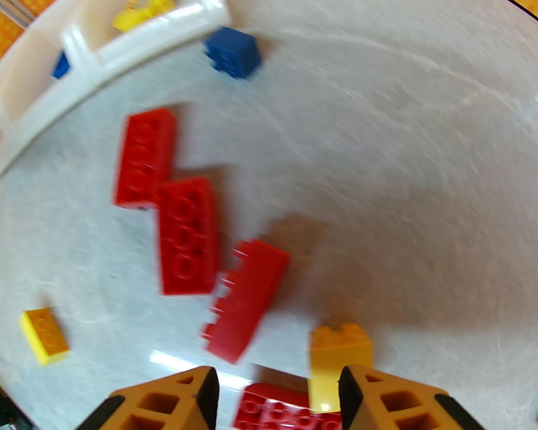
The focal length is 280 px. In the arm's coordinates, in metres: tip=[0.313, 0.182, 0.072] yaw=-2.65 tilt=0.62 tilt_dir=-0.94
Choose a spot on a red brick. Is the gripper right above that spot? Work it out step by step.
Red brick: pixel (277, 409)
Where the gripper would land: (287, 328)
Error right in the image ≈ -0.004 m
Error up in the image ≈ -0.046 m
Image right, in the arm's axes = (cos(yaw), sin(yaw)) = (cos(-2.65), sin(-2.65)) = (-0.882, -0.472)
Image up, in the arm's axes = (-sin(yaw), cos(yaw)) = (0.472, -0.882)
Move = error right · image right + error up · image up = -0.004 · (-0.882, -0.472) + (-0.046) · (0.472, -0.882) = (-0.018, 0.042) m
New position = tip + move = (0.313, 0.182) + (-0.018, 0.042) = (0.295, 0.224) m
Length of the move = √((-0.018)² + 0.042²) = 0.046 m
Lined up (within 0.02 m)? 0.046 ≥ 0.02, so no
